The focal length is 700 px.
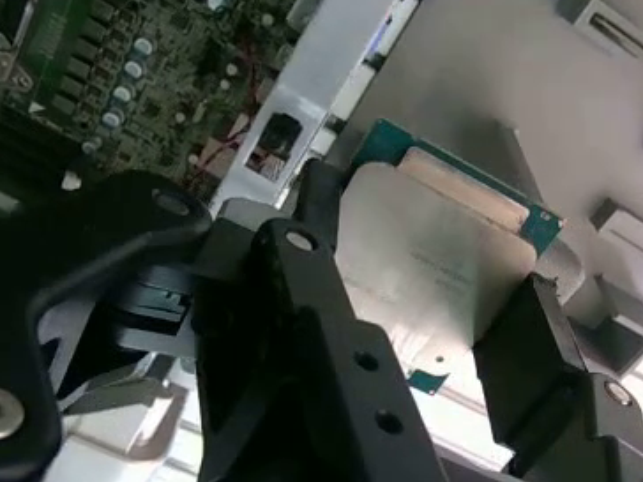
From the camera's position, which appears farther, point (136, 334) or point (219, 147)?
point (219, 147)

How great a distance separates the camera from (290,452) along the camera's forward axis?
0.262 feet

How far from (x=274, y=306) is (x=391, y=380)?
2.1 cm

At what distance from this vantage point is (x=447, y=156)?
13.6 cm

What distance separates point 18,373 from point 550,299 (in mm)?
103

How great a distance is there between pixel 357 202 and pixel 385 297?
0.022 metres

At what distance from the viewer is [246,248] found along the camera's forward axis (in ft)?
0.380

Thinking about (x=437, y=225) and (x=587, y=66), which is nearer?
(x=437, y=225)

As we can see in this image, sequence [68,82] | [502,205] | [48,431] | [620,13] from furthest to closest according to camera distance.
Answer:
[68,82] → [620,13] → [502,205] → [48,431]

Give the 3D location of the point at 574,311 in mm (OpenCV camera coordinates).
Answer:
(153, 42, 408)

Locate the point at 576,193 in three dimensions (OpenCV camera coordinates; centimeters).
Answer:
(13.9, -2.6, 37.2)

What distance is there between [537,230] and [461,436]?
35.9 centimetres

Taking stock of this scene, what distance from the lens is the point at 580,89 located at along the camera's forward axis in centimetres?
34.6

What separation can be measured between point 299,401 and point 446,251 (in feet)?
0.211

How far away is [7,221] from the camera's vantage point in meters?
0.088

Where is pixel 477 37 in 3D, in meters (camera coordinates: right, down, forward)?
(0.076, -0.098, 0.340)

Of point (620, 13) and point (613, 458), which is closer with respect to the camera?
point (613, 458)

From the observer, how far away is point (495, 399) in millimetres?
136

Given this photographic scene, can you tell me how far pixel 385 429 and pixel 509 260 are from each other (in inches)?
2.81

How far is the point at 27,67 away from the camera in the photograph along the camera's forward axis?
352mm

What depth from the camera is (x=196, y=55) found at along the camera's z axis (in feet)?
1.128

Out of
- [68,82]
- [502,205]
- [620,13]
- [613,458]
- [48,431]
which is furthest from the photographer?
[68,82]

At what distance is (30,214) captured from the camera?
0.299ft
